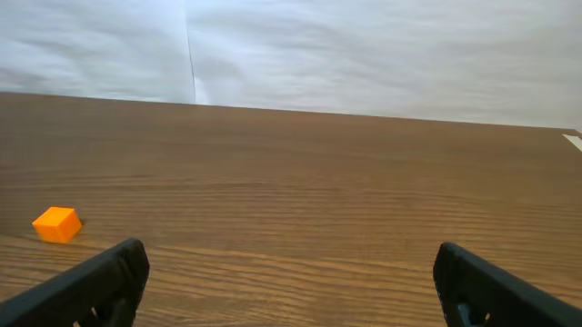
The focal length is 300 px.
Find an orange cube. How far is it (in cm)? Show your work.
Position in the image: (55, 225)
Opposite edges: (46, 211), (71, 239)
Span in pixels = √((71 − 46)² + (239 − 211)²) = 38 px
Real span ≈ 4.1 cm
Distance from the camera = focal length × real span / span in pixels = 300 × 4.1 / 38 = 32.4 cm
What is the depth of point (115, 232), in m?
0.330
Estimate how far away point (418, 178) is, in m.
0.440
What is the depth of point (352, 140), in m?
0.533
